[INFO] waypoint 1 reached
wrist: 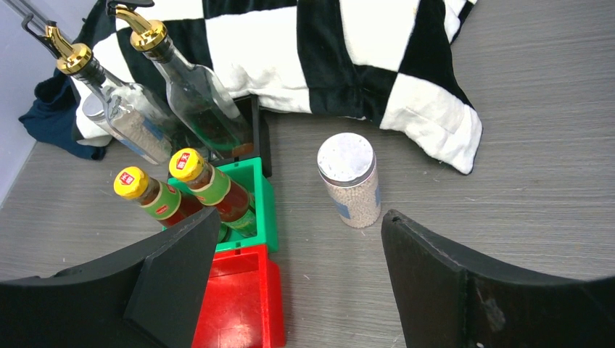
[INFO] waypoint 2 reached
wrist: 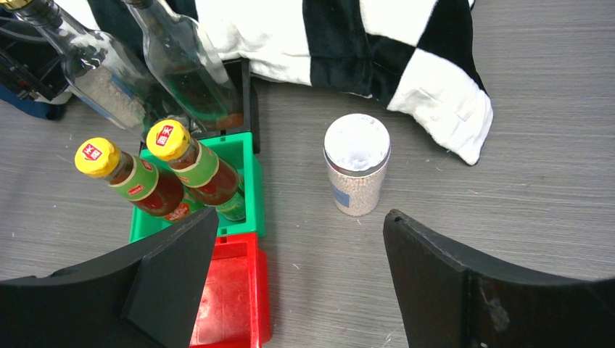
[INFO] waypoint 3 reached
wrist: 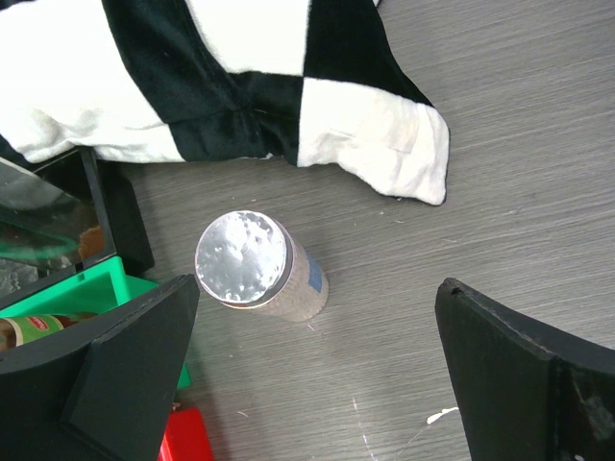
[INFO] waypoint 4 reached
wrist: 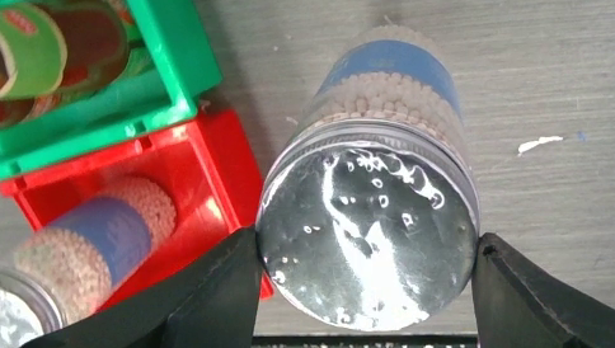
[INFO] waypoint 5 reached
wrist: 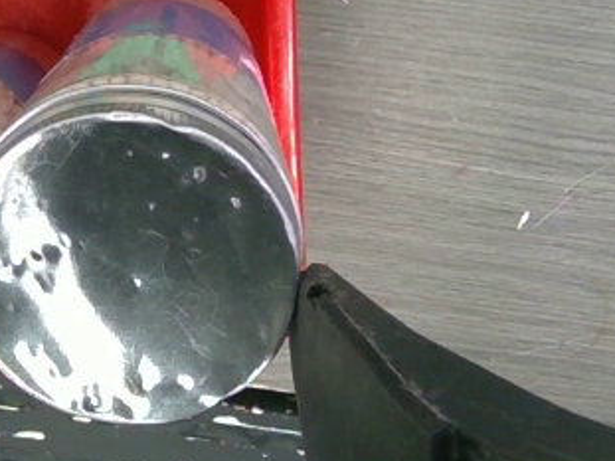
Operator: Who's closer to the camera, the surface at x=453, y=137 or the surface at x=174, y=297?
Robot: The closer one is the surface at x=174, y=297.
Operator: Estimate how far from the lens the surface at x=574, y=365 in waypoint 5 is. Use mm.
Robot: Depth: 412 millimeters.
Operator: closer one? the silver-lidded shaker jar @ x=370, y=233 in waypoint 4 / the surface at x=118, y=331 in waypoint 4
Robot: The surface at x=118, y=331 in waypoint 4, by the look of it.
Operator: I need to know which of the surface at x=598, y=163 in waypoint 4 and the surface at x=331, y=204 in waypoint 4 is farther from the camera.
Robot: Looks like the surface at x=598, y=163 in waypoint 4.
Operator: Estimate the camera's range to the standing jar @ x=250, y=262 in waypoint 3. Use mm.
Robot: Its depth is about 239 millimeters.
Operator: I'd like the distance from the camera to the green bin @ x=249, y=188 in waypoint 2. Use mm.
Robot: Roughly 345 millimeters from the viewpoint.
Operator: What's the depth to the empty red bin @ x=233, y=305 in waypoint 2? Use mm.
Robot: The depth is 377 millimeters.
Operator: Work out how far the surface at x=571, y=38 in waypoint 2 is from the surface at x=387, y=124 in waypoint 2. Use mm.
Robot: Straight line: 294 millimeters.
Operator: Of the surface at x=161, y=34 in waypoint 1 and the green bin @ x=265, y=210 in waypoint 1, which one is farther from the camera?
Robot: The green bin @ x=265, y=210 in waypoint 1 is further away.
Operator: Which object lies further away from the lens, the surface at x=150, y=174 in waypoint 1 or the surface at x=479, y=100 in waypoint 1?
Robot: It's the surface at x=150, y=174 in waypoint 1.
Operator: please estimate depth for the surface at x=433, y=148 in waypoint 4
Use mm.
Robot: Looks like 131 millimeters.
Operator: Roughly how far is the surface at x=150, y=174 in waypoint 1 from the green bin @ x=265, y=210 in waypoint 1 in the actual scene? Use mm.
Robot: It's about 285 millimeters.
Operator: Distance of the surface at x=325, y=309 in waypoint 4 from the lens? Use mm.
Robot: That's 147 millimeters.
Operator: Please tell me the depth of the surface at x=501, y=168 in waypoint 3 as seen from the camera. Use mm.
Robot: It's about 373 millimeters away.
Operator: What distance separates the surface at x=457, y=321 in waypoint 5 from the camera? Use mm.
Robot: 397 millimeters.
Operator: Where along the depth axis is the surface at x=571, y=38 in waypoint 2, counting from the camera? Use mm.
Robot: Somewhere near 443 millimeters.
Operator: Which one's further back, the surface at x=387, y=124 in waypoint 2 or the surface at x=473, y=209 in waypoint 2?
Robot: I'd go with the surface at x=387, y=124 in waypoint 2.
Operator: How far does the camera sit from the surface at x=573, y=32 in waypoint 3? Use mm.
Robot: Somewhere near 395 millimeters.
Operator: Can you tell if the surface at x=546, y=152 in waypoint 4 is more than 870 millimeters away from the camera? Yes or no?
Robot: No.
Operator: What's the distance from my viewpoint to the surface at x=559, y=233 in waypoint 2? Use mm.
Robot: Around 354 millimeters.
